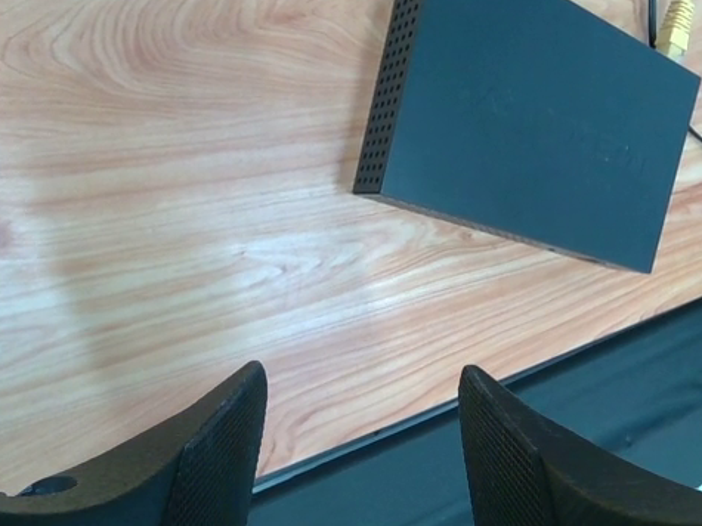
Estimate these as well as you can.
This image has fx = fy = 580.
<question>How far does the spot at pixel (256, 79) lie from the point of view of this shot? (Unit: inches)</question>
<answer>8.4 in</answer>
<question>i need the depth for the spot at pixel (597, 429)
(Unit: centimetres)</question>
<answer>30.7 cm</answer>
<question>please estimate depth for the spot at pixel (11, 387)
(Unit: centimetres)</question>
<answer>18.8 cm</answer>
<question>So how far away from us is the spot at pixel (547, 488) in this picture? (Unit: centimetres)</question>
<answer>7.7 cm</answer>
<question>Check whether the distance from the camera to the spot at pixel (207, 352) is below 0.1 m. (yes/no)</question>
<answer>no</answer>
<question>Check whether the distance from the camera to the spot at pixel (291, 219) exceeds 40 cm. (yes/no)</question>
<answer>no</answer>
